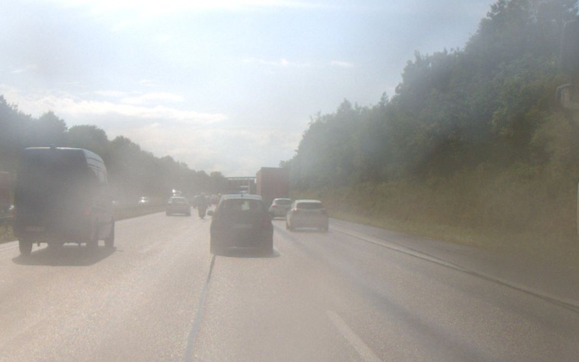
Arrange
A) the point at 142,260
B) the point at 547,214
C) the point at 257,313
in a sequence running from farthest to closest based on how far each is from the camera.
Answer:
the point at 547,214
the point at 142,260
the point at 257,313

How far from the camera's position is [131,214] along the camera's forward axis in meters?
63.5

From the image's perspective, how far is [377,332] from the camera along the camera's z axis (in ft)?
33.2

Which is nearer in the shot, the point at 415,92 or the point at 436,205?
the point at 436,205

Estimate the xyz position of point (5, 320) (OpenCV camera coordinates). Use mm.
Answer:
(-3427, 1605, 10490)

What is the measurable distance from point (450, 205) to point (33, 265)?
105 ft

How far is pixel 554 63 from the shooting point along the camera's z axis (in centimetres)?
5208

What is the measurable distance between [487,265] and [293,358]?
43.1 ft

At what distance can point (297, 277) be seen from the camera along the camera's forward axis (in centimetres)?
1676

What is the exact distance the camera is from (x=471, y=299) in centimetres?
1374

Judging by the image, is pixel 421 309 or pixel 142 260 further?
pixel 142 260

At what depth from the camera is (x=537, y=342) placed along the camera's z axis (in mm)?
9595

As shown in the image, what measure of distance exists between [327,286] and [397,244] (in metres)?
14.2

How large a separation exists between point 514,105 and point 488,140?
357 inches

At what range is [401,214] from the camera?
60.3m

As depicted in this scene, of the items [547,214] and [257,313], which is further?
[547,214]

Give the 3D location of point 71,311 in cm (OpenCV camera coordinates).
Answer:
(-283, 162, 1132)

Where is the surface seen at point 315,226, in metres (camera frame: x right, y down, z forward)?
(1.20, 2.00, 40.25)

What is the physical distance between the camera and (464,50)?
74837 millimetres

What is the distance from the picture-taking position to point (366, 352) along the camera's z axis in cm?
874

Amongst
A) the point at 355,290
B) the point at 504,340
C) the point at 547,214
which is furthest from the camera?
the point at 547,214

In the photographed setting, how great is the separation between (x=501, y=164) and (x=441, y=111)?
9.66m

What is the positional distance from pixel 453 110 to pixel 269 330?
166 ft
